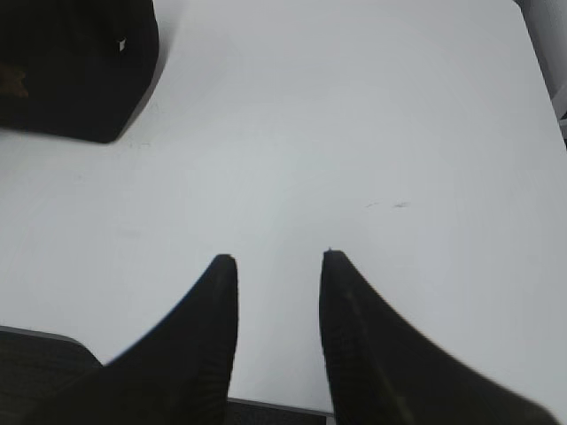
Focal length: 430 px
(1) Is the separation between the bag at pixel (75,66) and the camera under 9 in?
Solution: Nope.
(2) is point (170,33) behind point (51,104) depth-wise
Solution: Yep.
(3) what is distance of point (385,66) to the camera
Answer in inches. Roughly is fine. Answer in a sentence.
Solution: The camera sees point (385,66) at a depth of 19 in.
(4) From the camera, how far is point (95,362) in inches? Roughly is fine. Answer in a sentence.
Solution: Point (95,362) is at a depth of 12 in.
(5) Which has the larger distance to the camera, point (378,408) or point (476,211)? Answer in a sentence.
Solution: Out of point (378,408) and point (476,211), the one further from the camera is point (476,211).
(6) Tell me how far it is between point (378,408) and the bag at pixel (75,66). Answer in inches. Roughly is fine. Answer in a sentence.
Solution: The real-world distance between point (378,408) and the bag at pixel (75,66) is approximately 15 in.
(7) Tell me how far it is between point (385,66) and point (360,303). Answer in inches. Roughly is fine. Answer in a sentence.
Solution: Going straight from point (385,66) to point (360,303) covers 18 in.
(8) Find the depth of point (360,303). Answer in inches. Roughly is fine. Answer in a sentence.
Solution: The z-distance from the camera to point (360,303) is 4 in.
